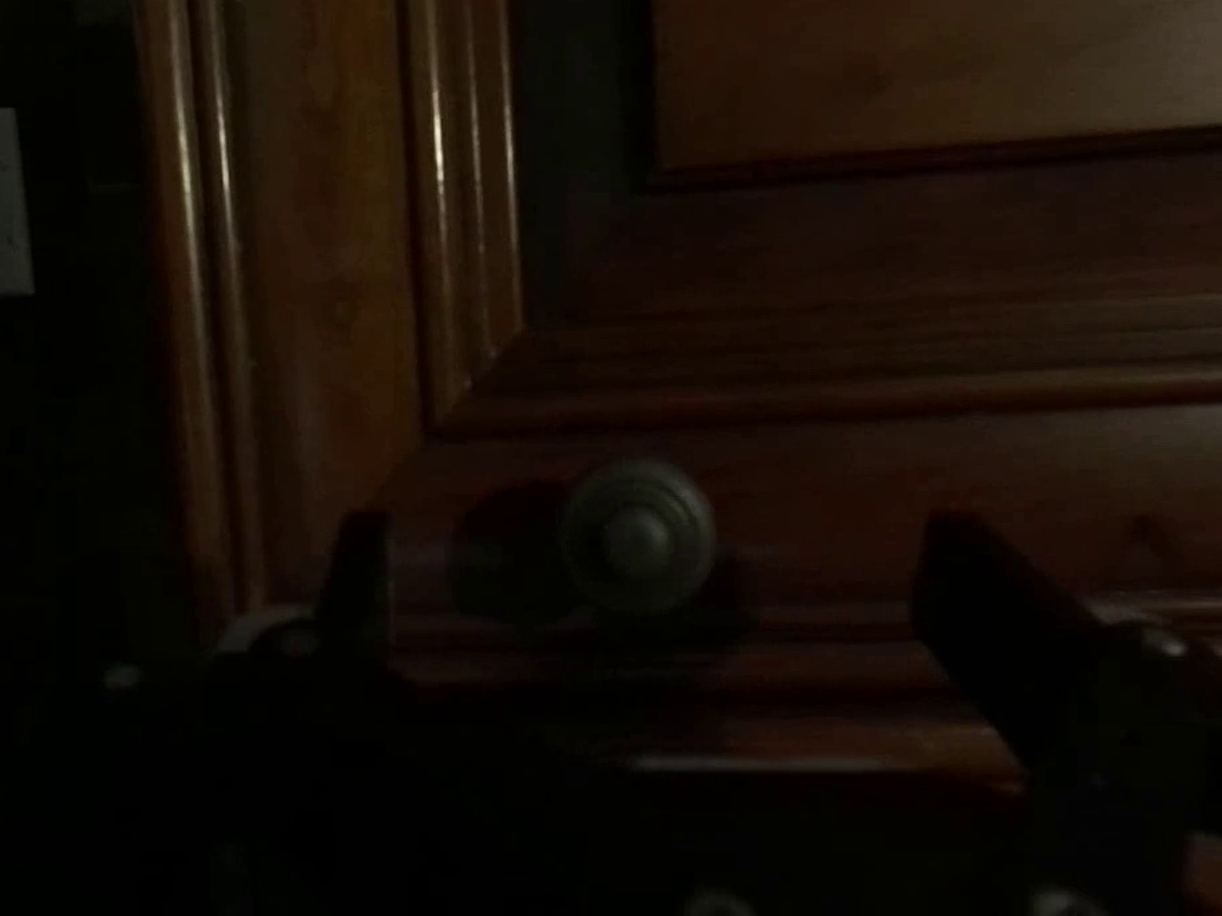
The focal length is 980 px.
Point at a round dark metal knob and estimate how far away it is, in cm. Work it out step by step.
Location: (634, 515)
Edge pixels: (560, 538), (716, 538)
Apparent size = 716 - 560 = 156 px
Actual size ≈ 2.6 cm
Depth = focal length * actual size / apparent size = 980 * 2.6 / 156 = 16.3 cm
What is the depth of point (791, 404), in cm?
18.7
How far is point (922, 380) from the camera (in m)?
0.184
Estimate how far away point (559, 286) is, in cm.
19.4
